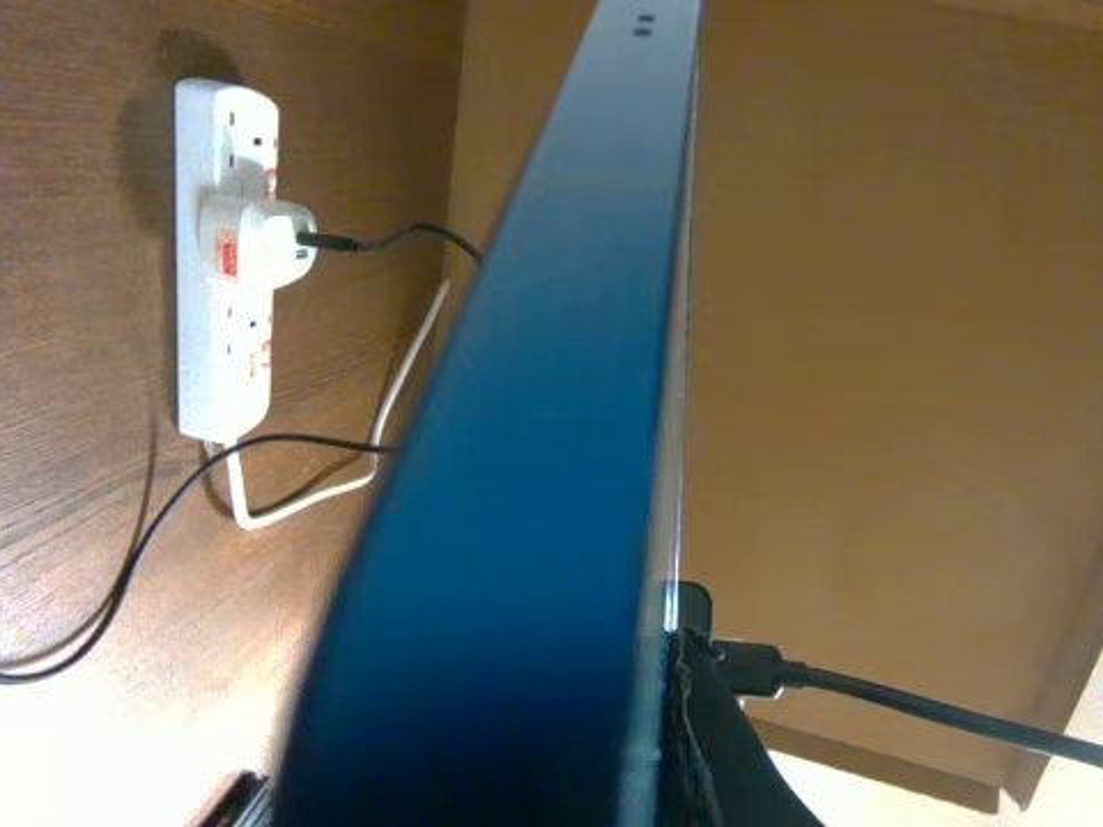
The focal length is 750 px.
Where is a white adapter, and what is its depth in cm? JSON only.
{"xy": [240, 253], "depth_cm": 39.2}
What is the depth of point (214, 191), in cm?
40.1
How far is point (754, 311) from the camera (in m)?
0.761
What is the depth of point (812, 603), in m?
0.855
